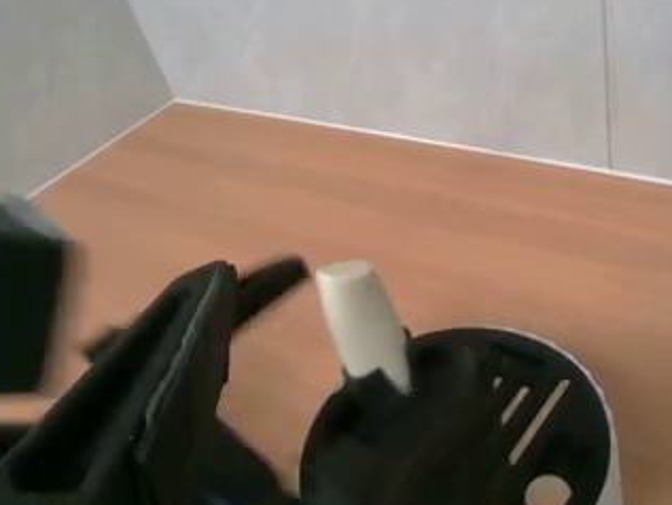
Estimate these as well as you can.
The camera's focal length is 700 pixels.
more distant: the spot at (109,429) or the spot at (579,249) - The spot at (579,249).
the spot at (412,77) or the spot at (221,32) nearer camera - The spot at (412,77).
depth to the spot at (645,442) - 47.9cm.
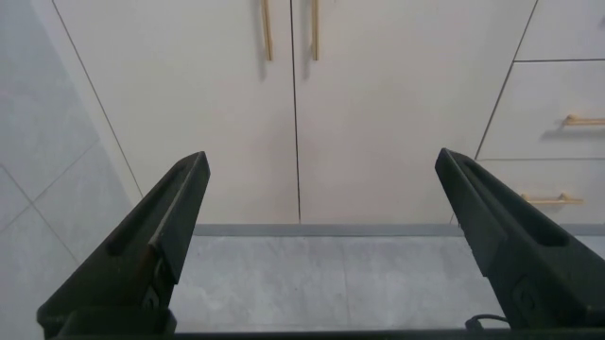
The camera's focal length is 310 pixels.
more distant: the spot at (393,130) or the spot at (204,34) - The spot at (393,130).
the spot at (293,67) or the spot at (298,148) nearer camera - The spot at (293,67).
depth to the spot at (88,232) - 64.3cm.
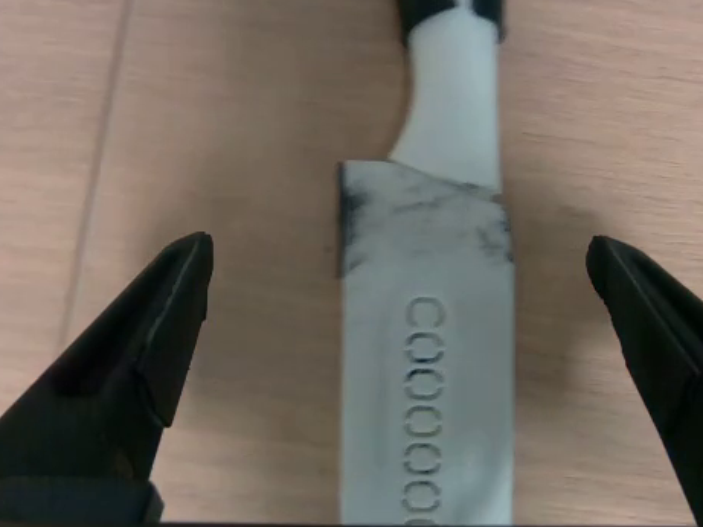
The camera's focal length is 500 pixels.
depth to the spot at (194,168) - 14.0cm.
